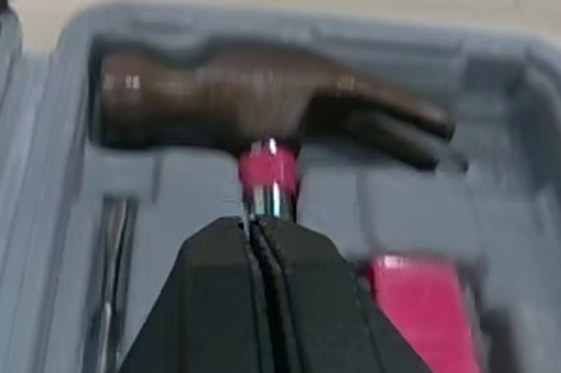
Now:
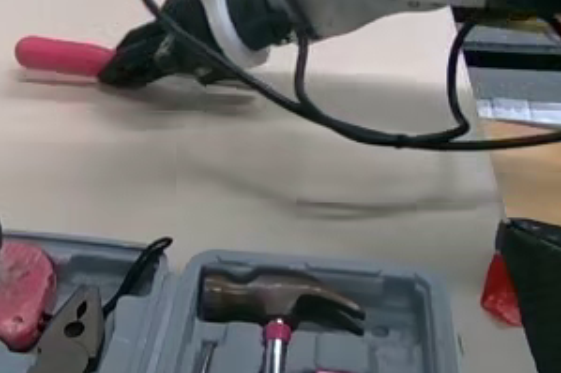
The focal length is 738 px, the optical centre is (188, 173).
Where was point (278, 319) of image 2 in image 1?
[271, 144]
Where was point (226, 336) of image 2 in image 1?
[157, 182]
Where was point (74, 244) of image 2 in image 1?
out of view
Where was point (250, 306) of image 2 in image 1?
[206, 116]
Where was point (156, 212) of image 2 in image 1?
out of view
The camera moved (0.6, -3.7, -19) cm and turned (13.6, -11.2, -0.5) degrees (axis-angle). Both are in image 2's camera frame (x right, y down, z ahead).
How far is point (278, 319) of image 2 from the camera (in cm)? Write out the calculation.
In image 1: (271, 144)
Lens distortion: small
Corrected for the turn = (271, 144) rotated by (-13.6, 11.2, 0.5) degrees = (426, 326)
Disparity in x = 426 - 278 = 148 px
Pixels from centre = 426 - 188 = 238 px
Depth = (focal length * move right - pixels from centre * move ahead) / disparity = (738 * 0.6 - 238 * (-19)) / 148 = (442.8 - (-4522)) / 148 = 4964.8 / 148 = 33.5 cm
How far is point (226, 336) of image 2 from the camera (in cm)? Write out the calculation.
In image 1: (157, 182)
Lens distortion: small
Corrected for the turn = (157, 182) rotated by (-13.6, 11.2, 0.5) degrees = (303, 363)
Disparity in x = 303 - 226 = 77 px
Pixels from centre = 303 - 188 = 115 px
Depth = (focal length * move right - pixels from centre * move ahead) / disparity = (738 * 0.6 - 115 * (-19)) / 77 = (442.8 - (-2185)) / 77 = 2627.8 / 77 = 34.1 cm
